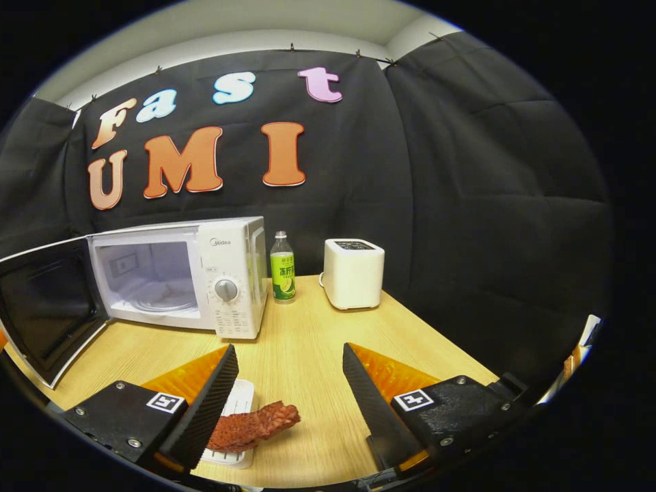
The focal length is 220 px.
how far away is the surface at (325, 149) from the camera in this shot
~77.3 cm

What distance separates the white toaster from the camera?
~48.5 cm

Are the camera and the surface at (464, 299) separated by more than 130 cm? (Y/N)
N

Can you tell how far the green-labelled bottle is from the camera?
~55.1 cm

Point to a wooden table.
(300, 355)

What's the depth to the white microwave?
~33.2 cm

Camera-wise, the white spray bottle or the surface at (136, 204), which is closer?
not found

